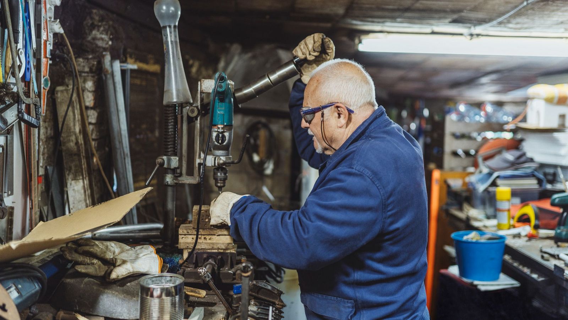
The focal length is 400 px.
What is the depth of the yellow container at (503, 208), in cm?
335.2
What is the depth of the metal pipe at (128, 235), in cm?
202.9
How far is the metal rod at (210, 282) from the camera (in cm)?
149.9
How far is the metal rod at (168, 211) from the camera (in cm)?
190.9
